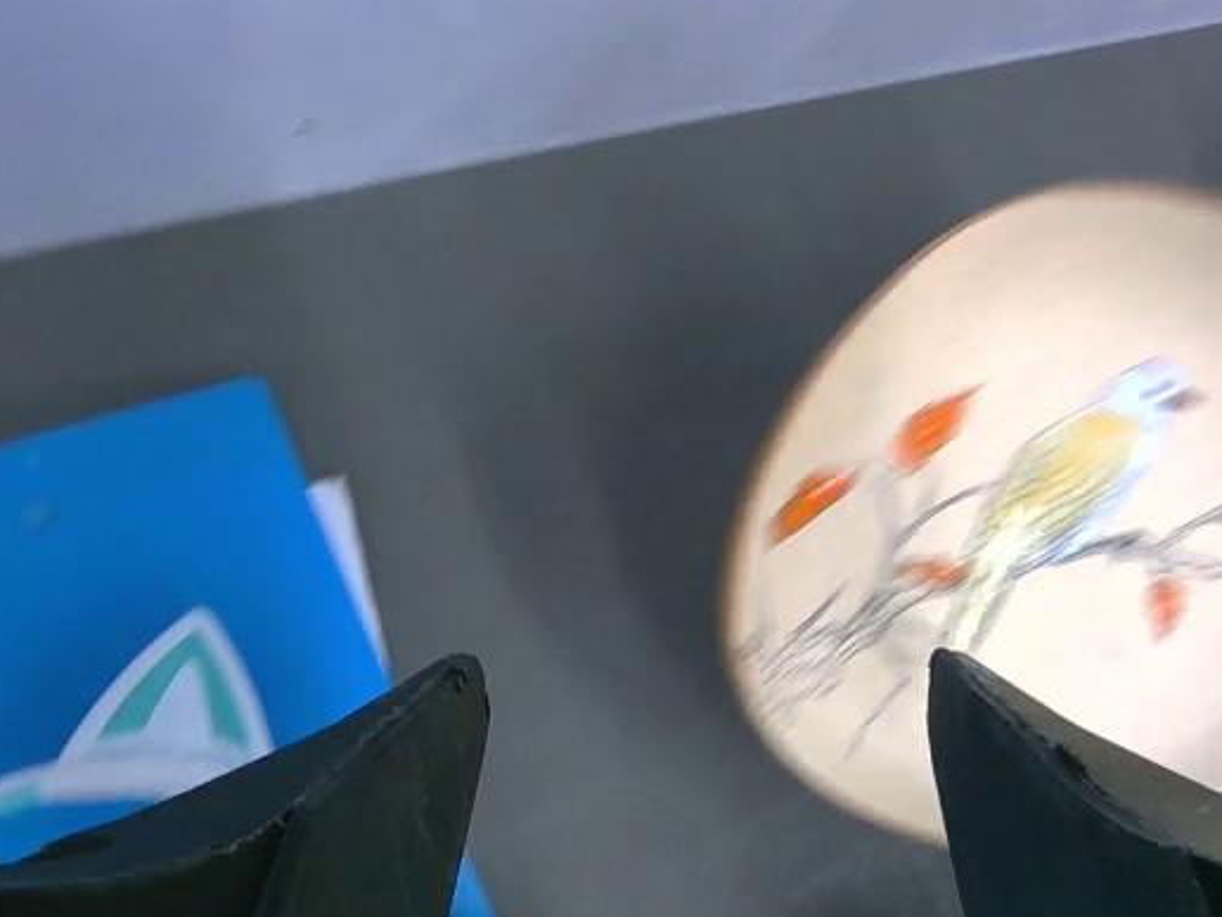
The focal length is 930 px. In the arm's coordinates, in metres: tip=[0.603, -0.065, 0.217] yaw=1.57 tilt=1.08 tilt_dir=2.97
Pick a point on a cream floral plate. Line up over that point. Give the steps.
Cream floral plate: pixel (1033, 470)
Spot straight below the gripper: (548, 705)
Gap right in the picture ≈ 0.120 m
Gap up in the picture ≈ 0.064 m
Picture right, in the arm's axes = (cos(yaw), sin(yaw)) = (cos(1.57), sin(1.57)) = (0.001, 1.000)
Picture up, in the arm's axes = (-sin(yaw), cos(yaw)) = (-1.000, 0.001)
Move = gap right × picture right + gap up × picture up = 0.120 × (0.001, 1.000) + 0.064 × (-1.000, 0.001) = (-0.064, 0.120) m
New position = tip + move = (0.603, -0.065) + (-0.064, 0.120) = (0.539, 0.055) m
Distance to move = √((-0.064)² + 0.120²) = 0.136 m
Lined up already (within 0.02 m)? 0.136 ≥ 0.02, so no
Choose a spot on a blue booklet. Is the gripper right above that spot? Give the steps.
Blue booklet: pixel (145, 624)
Spot straight below the gripper: (548, 705)
Gap right in the picture ≈ -0.126 m
Gap up in the picture ≈ 0.023 m
Picture right, in the arm's axes = (cos(yaw), sin(yaw)) = (cos(1.57), sin(1.57)) = (0.001, 1.000)
Picture up, in the arm's axes = (-sin(yaw), cos(yaw)) = (-1.000, 0.001)
Move = gap right × picture right + gap up × picture up = -0.126 × (0.001, 1.000) + 0.023 × (-1.000, 0.001) = (-0.023, -0.126) m
New position = tip + move = (0.603, -0.065) + (-0.023, -0.126) = (0.580, -0.191) m
Distance to move = √((-0.023)² + (-0.126)²) = 0.128 m
Lined up (within 0.02 m)? 0.128 ≥ 0.02, so no
